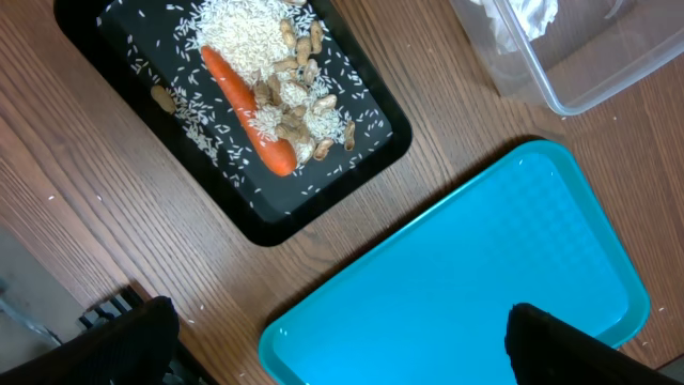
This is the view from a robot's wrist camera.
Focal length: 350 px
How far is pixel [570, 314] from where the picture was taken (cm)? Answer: Looks like 43.2 centimetres.
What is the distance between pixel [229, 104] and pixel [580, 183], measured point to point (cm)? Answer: Approximately 37.4 centimetres.
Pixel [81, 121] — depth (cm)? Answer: About 32.7 centimetres.
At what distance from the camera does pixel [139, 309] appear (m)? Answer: The depth is 0.082 metres.
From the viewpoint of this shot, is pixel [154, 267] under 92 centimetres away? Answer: Yes.
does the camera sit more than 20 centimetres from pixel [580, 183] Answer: Yes.
